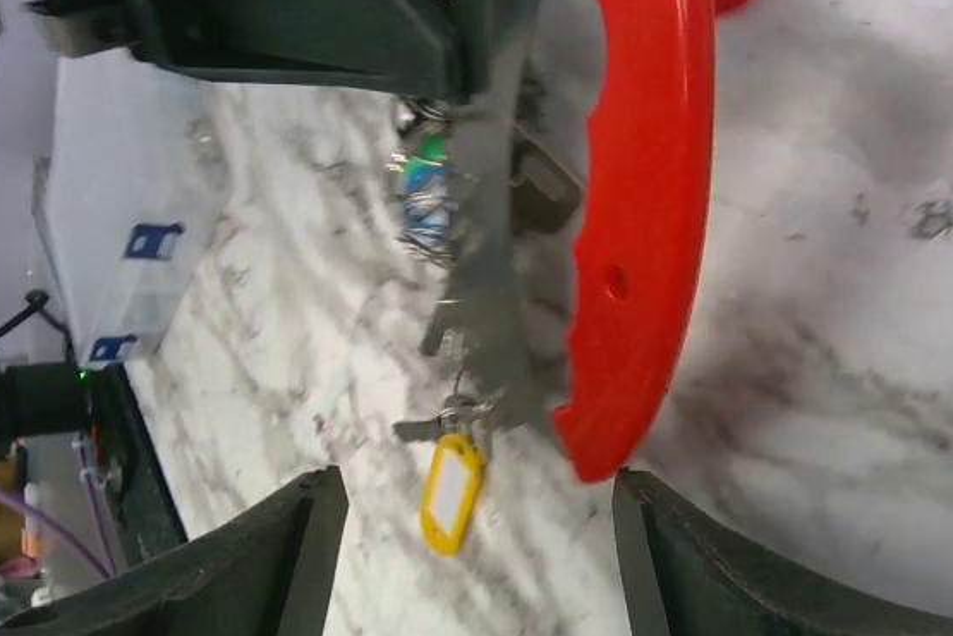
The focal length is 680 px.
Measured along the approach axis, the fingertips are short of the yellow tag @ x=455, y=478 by 5 centimetres.
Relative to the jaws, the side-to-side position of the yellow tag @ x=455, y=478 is 1 centimetre to the left.
